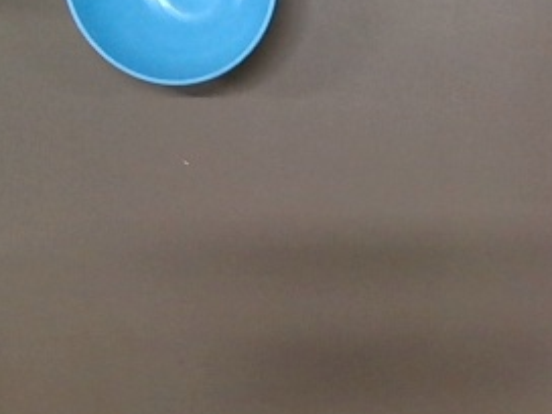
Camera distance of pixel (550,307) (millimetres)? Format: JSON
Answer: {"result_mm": 563}
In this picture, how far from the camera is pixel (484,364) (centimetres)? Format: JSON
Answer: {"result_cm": 58.0}
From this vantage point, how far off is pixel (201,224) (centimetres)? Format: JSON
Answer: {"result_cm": 59.8}
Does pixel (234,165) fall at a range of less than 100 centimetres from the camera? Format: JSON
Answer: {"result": true}
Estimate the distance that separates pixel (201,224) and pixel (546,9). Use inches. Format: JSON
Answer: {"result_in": 11.5}
